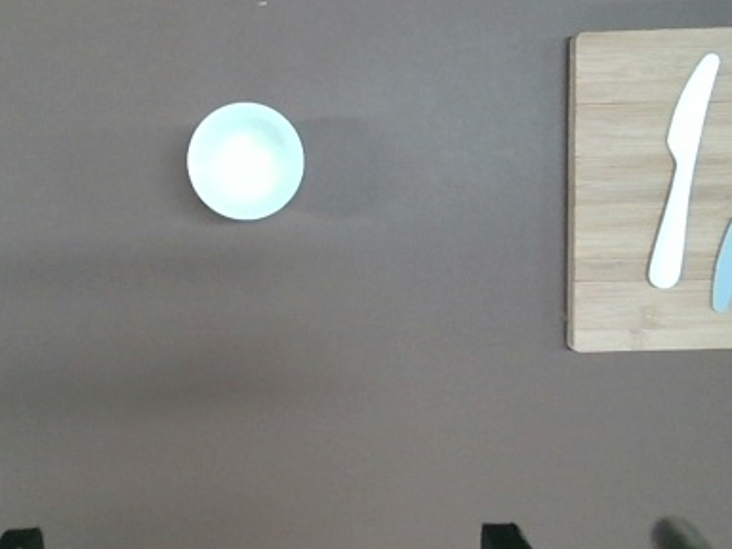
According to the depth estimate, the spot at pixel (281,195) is 0.50 m from the camera.
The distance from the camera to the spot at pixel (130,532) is 0.59 m.
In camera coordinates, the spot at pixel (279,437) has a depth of 0.59 m.
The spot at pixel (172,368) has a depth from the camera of 0.57 m.
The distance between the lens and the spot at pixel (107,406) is 0.58 m.
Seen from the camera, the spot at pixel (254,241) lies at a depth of 0.57 m.
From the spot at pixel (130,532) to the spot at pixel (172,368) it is 0.14 m.
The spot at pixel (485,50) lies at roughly 0.56 m from the camera.
